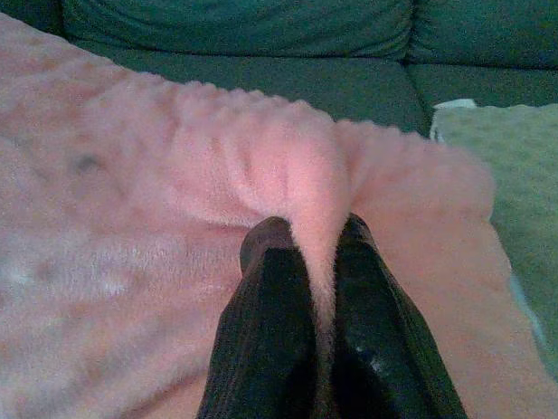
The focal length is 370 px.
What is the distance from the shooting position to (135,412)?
78mm

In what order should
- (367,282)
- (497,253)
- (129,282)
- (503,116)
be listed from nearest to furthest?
(367,282), (129,282), (497,253), (503,116)

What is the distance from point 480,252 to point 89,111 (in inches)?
5.86

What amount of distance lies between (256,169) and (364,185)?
43mm

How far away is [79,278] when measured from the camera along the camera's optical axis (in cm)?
9.5

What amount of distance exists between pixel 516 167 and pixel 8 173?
0.264 meters

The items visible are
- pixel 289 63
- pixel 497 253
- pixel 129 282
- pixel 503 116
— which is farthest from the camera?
pixel 289 63

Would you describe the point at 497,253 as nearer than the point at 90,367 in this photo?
No

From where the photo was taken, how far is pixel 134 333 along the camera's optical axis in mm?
86

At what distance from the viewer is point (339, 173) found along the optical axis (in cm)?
8.2

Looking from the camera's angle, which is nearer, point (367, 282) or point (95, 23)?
point (367, 282)

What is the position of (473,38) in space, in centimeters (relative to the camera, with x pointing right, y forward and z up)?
(24.9, 46.0, 21.9)

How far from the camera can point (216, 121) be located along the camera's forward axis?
0.410 ft

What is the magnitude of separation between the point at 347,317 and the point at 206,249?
0.052 m

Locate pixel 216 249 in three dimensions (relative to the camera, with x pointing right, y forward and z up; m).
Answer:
(-0.017, 0.102, -0.011)

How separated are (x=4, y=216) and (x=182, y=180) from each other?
52 mm

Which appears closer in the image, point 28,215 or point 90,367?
point 90,367

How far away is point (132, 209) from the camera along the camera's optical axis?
11.1 cm

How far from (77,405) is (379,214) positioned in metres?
0.095

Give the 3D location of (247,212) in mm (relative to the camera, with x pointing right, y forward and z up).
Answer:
(-9, 102, -1)

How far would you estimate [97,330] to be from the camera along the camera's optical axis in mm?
87

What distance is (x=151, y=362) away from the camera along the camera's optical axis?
82 mm

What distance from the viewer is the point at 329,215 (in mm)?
72
